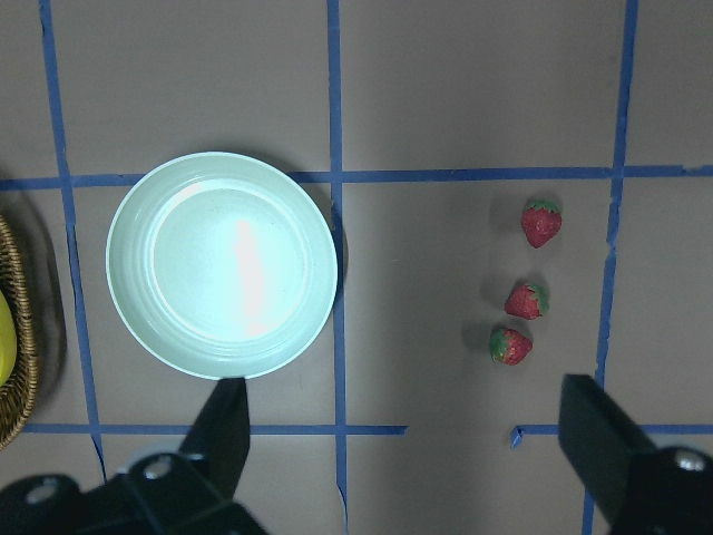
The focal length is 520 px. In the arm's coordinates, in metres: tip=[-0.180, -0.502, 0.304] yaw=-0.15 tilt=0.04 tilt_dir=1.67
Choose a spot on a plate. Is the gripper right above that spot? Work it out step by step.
Plate: at (221, 259)
Spot straight below the gripper: (390, 252)
Offset right in the image ≈ -0.149 m
Offset up in the image ≈ -0.004 m
Image right, in the arm's axes = (cos(yaw), sin(yaw)) = (cos(-0.15), sin(-0.15)) = (0.989, -0.149)
Image up, in the arm's axes = (-sin(yaw), cos(yaw)) = (0.149, 0.989)
Move = offset right × image right + offset up × image up = -0.149 × (0.989, -0.149) + (-0.004) × (0.149, 0.989) = (-0.148, 0.018) m
Target = tip + move = (-0.180, -0.502) + (-0.148, 0.018) = (-0.328, -0.484) m
Distance to move = √((-0.148)² + 0.018²) = 0.149 m
Lined up (within 0.02 m)? 0.149 ≥ 0.02, so no
